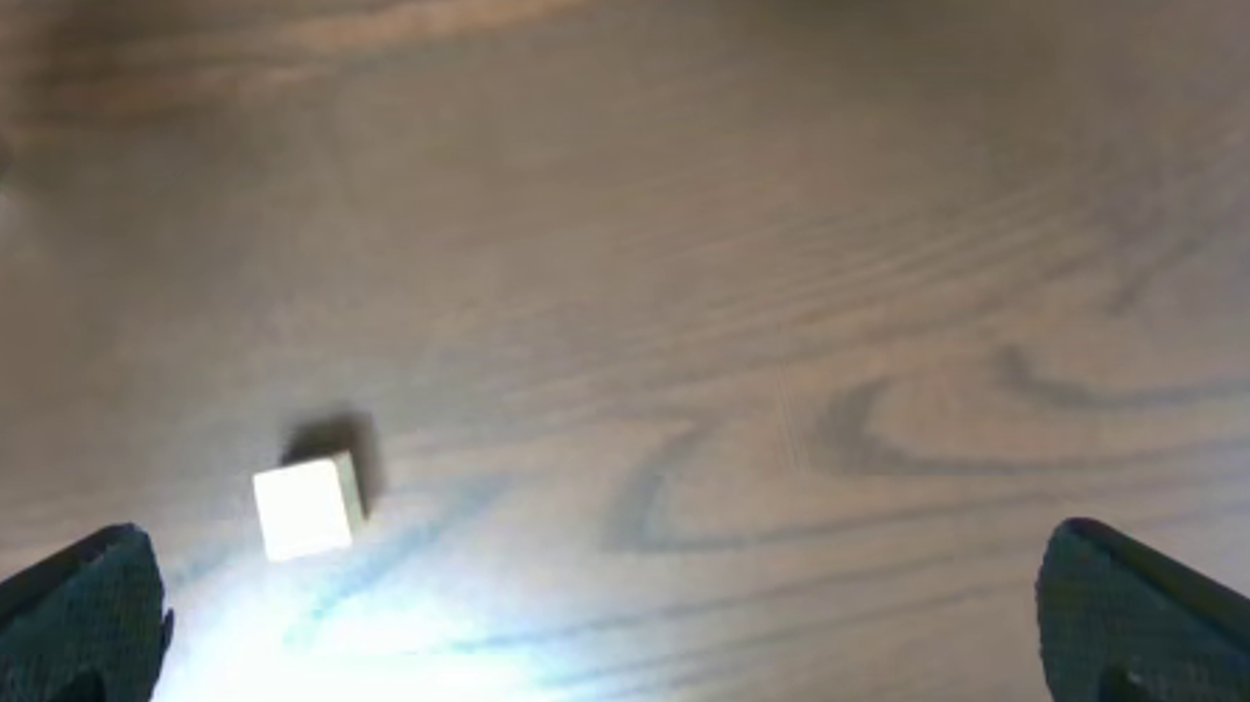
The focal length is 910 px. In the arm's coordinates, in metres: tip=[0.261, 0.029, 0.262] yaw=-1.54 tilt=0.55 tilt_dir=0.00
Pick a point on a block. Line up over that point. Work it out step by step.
Block: at (306, 496)
Where the gripper would land: (576, 428)
Error right in the image ≈ -0.099 m
Error up in the image ≈ -0.023 m
Image right, in the arm's axes = (cos(yaw), sin(yaw)) = (cos(-1.54), sin(-1.54)) = (0.031, -1.000)
Image up, in the arm's axes = (-sin(yaw), cos(yaw)) = (1.000, 0.031)
Move = error right × image right + error up × image up = -0.099 × (0.031, -1.000) + (-0.023) × (1.000, 0.031) = (-0.026, 0.098) m
Goal = tip + move = (0.261, 0.029) + (-0.026, 0.098) = (0.235, 0.127) m
Length of the move = √((-0.026)² + 0.098²) = 0.101 m
Already lined up (within 0.02 m)? 0.101 ≥ 0.02, so no
